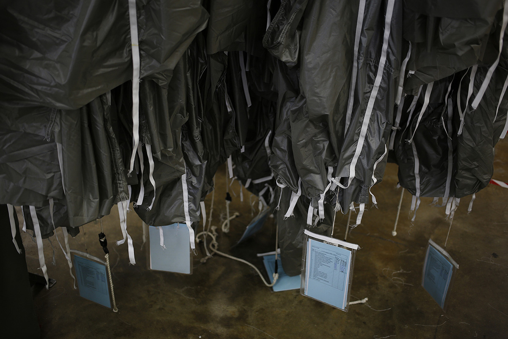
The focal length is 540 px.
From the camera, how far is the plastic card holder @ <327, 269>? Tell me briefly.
6.1 ft.
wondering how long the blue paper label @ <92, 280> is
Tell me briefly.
Looks like 0.7 ft.
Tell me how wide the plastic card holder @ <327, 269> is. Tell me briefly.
Probably around 0.6 ft.
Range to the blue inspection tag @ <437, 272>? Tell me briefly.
About 6.2 ft.
